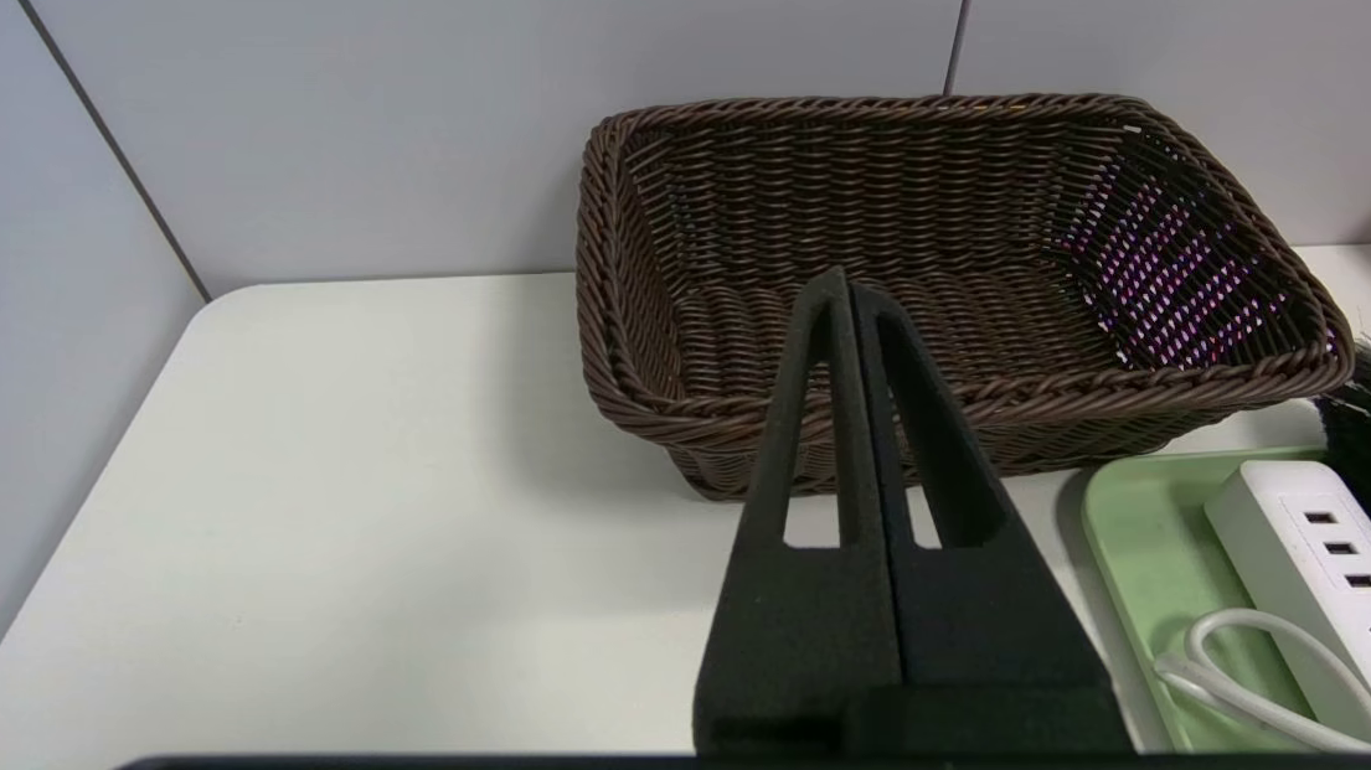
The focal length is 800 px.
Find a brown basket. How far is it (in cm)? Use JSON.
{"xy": [954, 213], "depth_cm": 44.3}
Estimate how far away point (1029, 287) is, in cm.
45.2
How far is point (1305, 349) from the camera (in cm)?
30.2
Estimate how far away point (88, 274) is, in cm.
36.0
